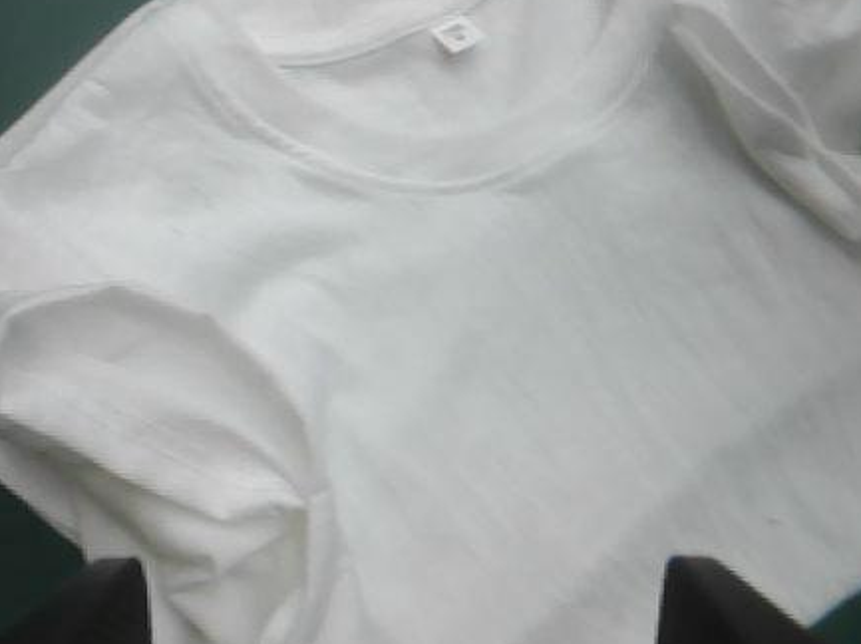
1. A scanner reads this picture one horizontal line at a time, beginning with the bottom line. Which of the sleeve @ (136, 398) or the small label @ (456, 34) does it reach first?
The sleeve
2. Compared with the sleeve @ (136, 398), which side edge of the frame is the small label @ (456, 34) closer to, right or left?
Right
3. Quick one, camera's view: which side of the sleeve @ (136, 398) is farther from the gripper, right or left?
Left
